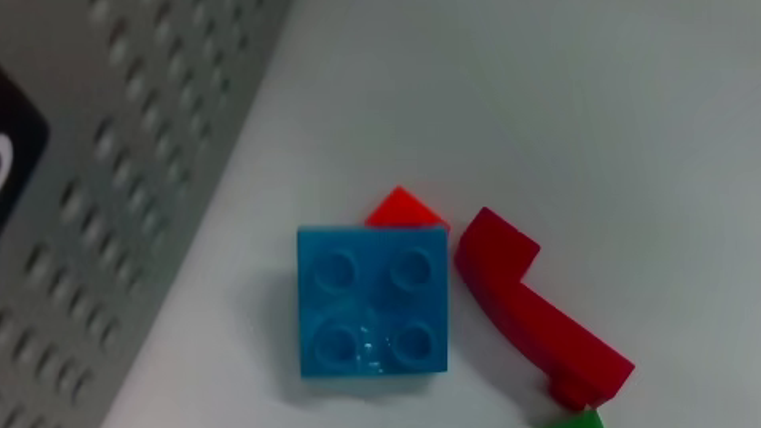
Checking: how far is the dark red block at (588,373) from my camera right now? Report lengths in cm.
roughly 20.2 cm
Before I do anything, I need to know how wide the blue block at (373,285) is. Report lengths in cm.
roughly 3.1 cm
From this vantage point, how far off is the blue block at (373,285)? Report lengths in cm.
roughly 19.8 cm
